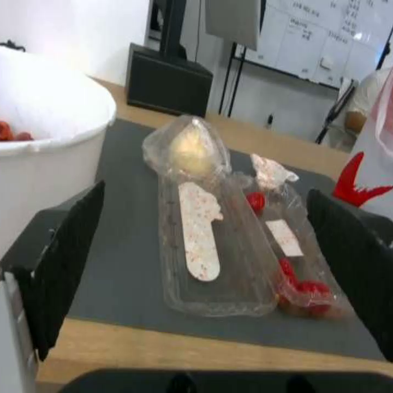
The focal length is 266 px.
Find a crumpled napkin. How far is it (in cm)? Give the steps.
Location: (269, 171)
Opposite edges: (266, 189), (276, 161)
Size in pixels = √((276 - 266)² + (189 - 161)²) = 30 px
Real size ≈ 4.8 cm
Distance = focal length · real size / size in pixels = 266 · 4.8 / 30 = 42.6 cm
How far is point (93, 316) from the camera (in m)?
0.209
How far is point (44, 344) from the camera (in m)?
0.079
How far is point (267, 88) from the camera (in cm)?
306.9
